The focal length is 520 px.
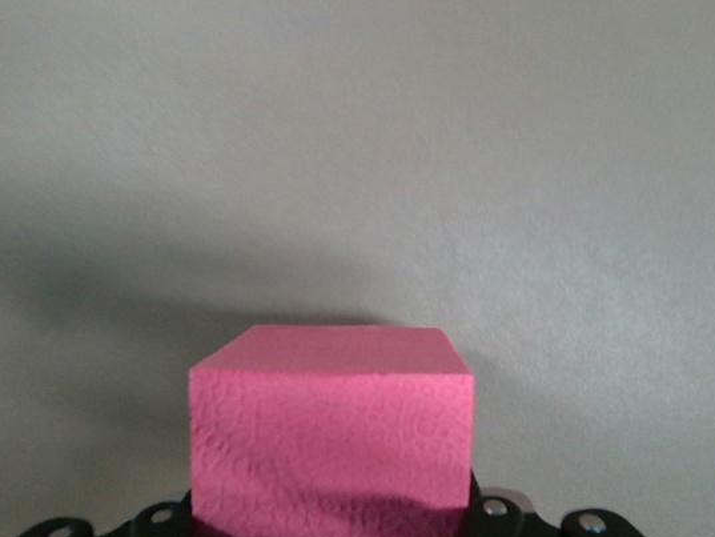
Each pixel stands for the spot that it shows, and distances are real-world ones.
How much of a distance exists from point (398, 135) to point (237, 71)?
0.220ft

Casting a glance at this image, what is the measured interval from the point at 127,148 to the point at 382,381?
0.150 metres

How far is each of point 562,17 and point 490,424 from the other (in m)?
0.163

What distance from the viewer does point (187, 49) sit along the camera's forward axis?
201 millimetres

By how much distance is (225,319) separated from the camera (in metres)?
0.199

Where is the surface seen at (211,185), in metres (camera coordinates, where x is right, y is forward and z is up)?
(-0.056, 0.200, 0.032)

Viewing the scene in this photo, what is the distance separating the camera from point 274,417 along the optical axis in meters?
0.106

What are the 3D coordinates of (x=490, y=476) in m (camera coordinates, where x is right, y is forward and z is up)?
(0.052, 0.198, -0.081)

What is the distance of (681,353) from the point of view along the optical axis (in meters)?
0.198

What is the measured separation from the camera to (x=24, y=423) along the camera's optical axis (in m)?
0.199

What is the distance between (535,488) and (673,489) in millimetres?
55

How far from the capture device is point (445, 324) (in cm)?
19.9

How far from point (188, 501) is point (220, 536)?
0.016 meters

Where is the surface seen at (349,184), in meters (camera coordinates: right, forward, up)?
(-0.003, 0.200, 0.032)

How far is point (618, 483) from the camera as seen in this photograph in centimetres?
19.8

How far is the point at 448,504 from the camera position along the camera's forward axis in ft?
0.357

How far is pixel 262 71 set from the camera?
20.1 cm

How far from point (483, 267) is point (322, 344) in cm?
8.5
